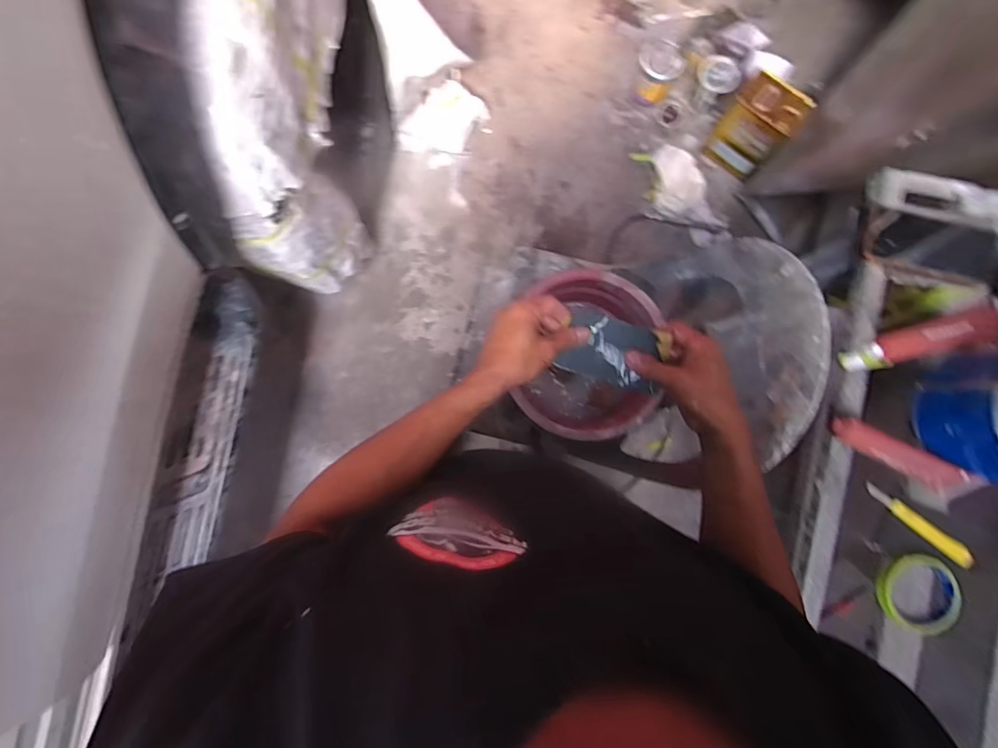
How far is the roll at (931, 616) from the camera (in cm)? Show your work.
Opposite edges: (875, 594), (962, 594)
Real size ≈ 10.9 cm
Size in pixels = 962 - 875 = 87 px
Focal length ≈ 490 px
Distance = focal length · real size / size in pixels = 490 · 10.9 / 87 = 61.4 cm
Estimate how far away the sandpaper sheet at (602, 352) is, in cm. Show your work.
Opposite edges: (554, 357), (653, 387)
Real size ≈ 10.9 cm
Size in pixels = √((653 - 554)² + (387 - 357)²) = 103 px
Distance = focal length · real size / size in pixels = 490 · 10.9 / 103 = 51.9 cm
